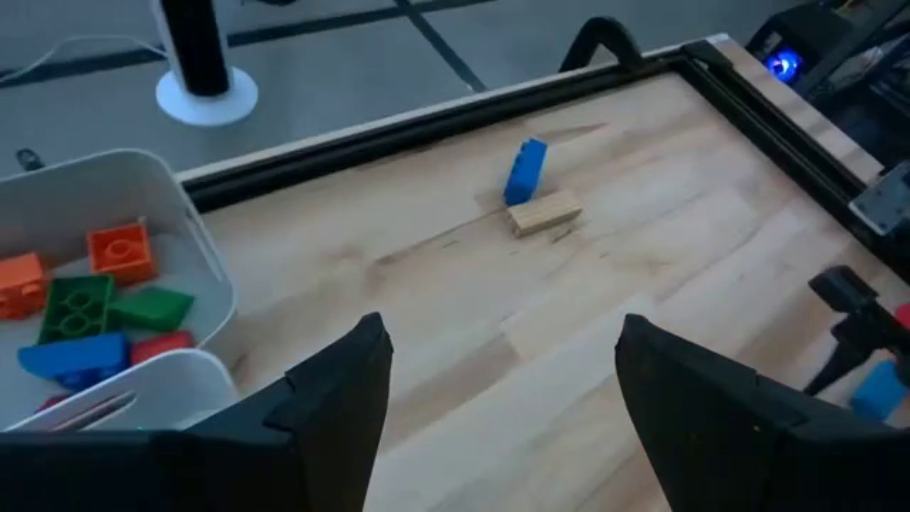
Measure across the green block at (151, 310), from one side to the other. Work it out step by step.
Actual span ≈ 2.8 cm
Opposite edges: (148, 329), (155, 287)
Apparent span = √((155 − 148)² + (329 − 287)²) = 43 px
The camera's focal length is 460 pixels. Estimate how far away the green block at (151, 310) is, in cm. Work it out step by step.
Distance = focal length × actual span / apparent span = 460 × 2.8 / 43 = 30.0 cm
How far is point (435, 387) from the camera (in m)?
0.328
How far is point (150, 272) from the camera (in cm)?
30.5
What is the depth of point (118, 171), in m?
0.278
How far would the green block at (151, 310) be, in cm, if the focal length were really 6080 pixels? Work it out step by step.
Distance = focal length × actual span / apparent span = 6080 × 2.8 / 43 = 395.9 cm
